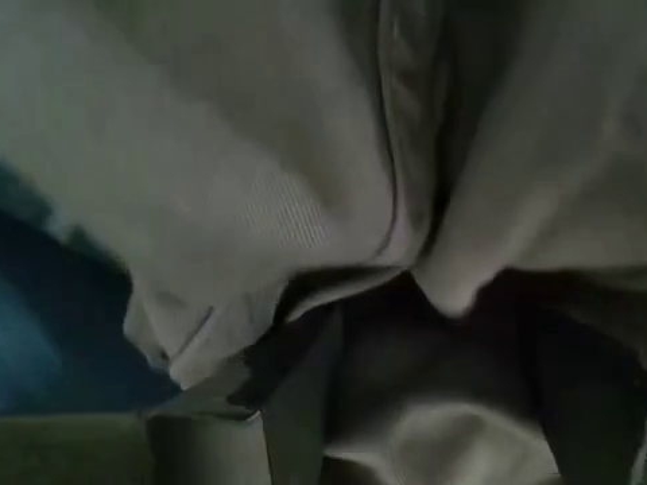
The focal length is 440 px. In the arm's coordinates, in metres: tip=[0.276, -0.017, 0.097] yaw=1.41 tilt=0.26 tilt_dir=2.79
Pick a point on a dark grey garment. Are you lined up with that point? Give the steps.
Dark grey garment: pixel (425, 202)
Where the gripper would land: (430, 318)
Error right in the picture ~ -0.005 m
Error up in the picture ~ 0.029 m
Picture right, in the arm's axes = (cos(yaw), sin(yaw)) = (cos(1.41), sin(1.41)) = (0.160, 0.987)
Picture up, in the arm's axes = (-sin(yaw), cos(yaw)) = (-0.987, 0.160)
Move = error right * picture right + error up * picture up = -0.005 * (0.160, 0.987) + 0.029 * (-0.987, 0.160) = (-0.029, 0.000) m
Goal = tip + move = (0.276, -0.017) + (-0.029, 0.000) = (0.247, -0.017) m
Length of the move = sqrt((-0.029)**2 + 0.000**2) = 0.029 m
Lined up (within 0.02 m)? 0.029 >= 0.02, so no
